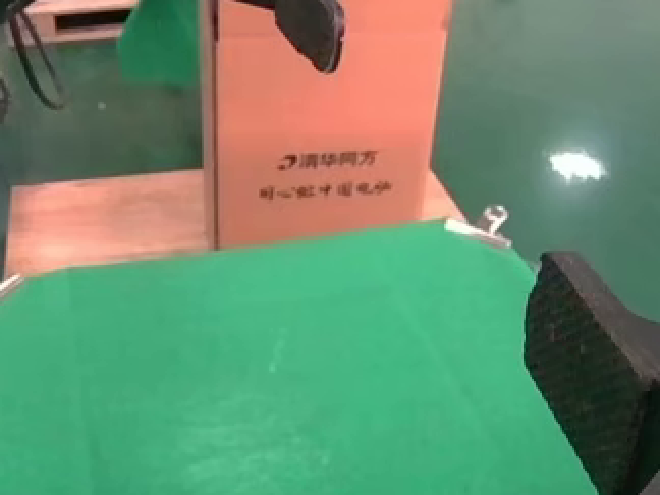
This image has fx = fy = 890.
the depth at the spot at pixel (514, 15)? I need it in m. Return JSON. -> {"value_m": 3.09}
How far back from the lens is the spot at pixel (78, 192)? I need it in m. Return JSON. -> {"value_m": 2.21}
Compute the norm of the vector from the spot at pixel (39, 341) to the spot at pixel (591, 94). I need it in m. Return JSON. -> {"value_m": 2.09}
Who's closer to the camera, the spot at pixel (267, 194) or the spot at pixel (312, 355)? Return JSON. -> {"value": "spot at pixel (312, 355)"}
Can you tell if the spot at pixel (39, 341) is closer to the camera than the spot at pixel (593, 39)? Return JSON. -> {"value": true}
Could you tell me how far apart the spot at pixel (514, 15) and the spot at pixel (593, 39) really are? I need it in m. Return JSON. -> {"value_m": 0.29}
